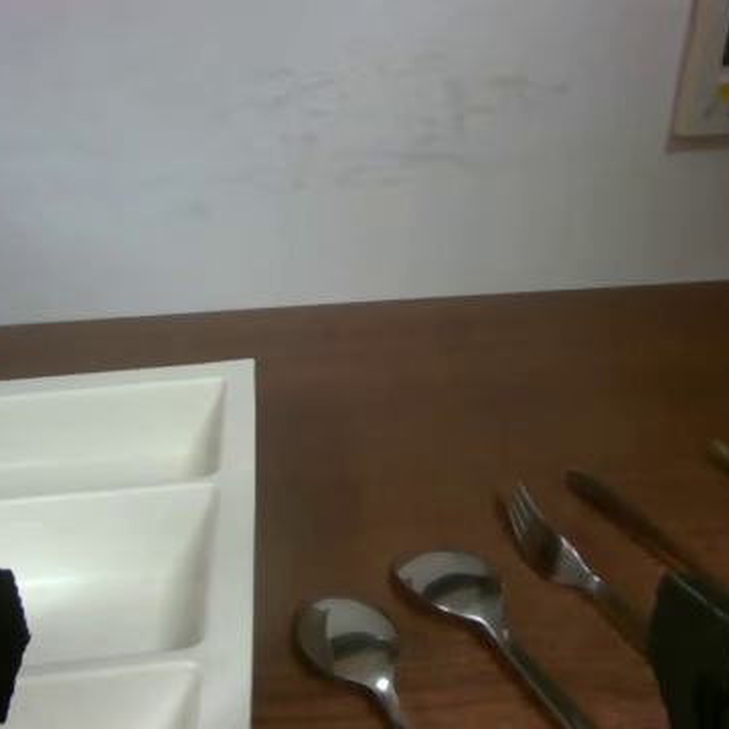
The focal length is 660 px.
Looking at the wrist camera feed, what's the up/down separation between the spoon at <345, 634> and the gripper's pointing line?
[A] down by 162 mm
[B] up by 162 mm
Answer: [A]
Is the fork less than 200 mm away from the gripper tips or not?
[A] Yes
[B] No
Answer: [B]
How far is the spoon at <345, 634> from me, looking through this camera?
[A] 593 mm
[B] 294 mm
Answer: [B]
